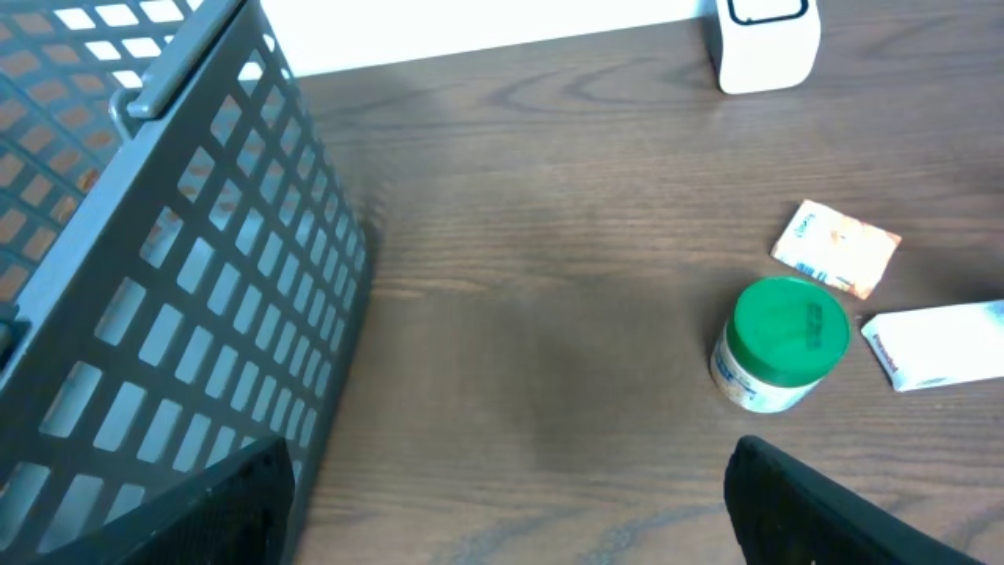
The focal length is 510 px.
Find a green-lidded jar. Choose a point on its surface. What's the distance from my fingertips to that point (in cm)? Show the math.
Where the fingertips would meet: pixel (501, 463), depth: about 9.5 cm
Green-lidded jar: pixel (782, 344), depth: about 30.4 cm
Forward = object depth - fingertip depth = 30.4 - 9.5 = 20.9 cm
Right of the fingertips: about 16.6 cm
Down from the fingertips: about 0.3 cm
Total distance = sqrt(forward^2 + right^2 + down^2) = sqrt(20.9^2 + 16.6^2 + 0.3^2) = 26.7 cm
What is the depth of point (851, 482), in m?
0.333
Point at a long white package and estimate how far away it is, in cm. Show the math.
Position in the image: (935, 344)
Edge pixels: (931, 309), (941, 384)
Apparent size = sqrt((941 - 931)^2 + (384 - 309)^2) = 76 px
Actual size: about 5.3 cm
Depth = focal length * actual size / apparent size = 510 * 5.3 / 76 = 35.6 cm
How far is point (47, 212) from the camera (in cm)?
39.7
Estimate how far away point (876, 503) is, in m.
0.325
